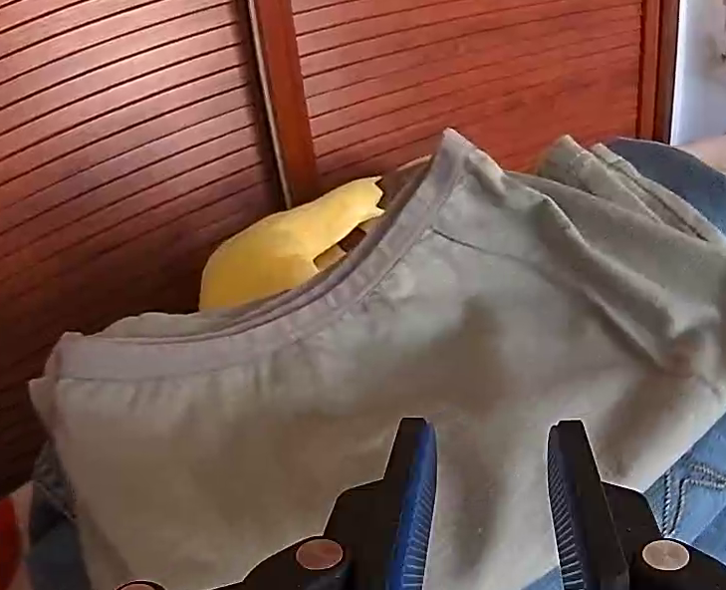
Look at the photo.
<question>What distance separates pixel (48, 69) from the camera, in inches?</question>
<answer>25.8 in, roughly.</answer>
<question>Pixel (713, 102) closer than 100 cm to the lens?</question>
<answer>No.</answer>
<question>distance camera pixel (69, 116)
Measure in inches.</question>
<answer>Maybe 27.3 in.</answer>
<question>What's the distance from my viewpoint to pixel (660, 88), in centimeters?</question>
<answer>About 122.5 cm.</answer>
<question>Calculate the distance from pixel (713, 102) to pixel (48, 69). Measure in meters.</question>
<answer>approx 1.889 m</answer>
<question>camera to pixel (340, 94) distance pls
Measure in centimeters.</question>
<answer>It's 85.7 cm away.</answer>
